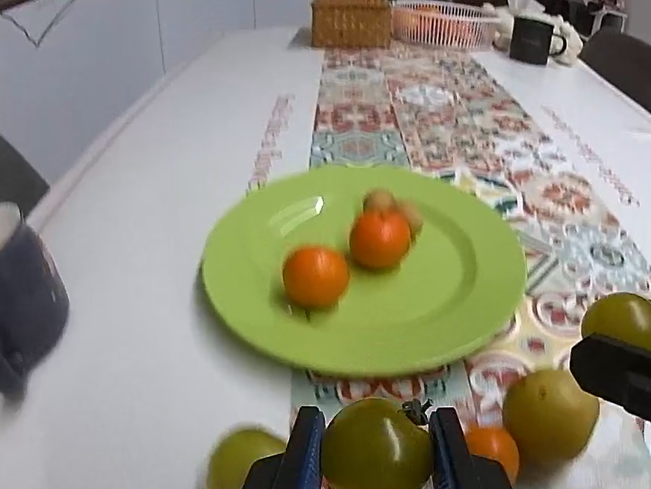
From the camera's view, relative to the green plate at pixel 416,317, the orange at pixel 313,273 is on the left.
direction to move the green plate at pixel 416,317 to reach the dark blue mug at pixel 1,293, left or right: left
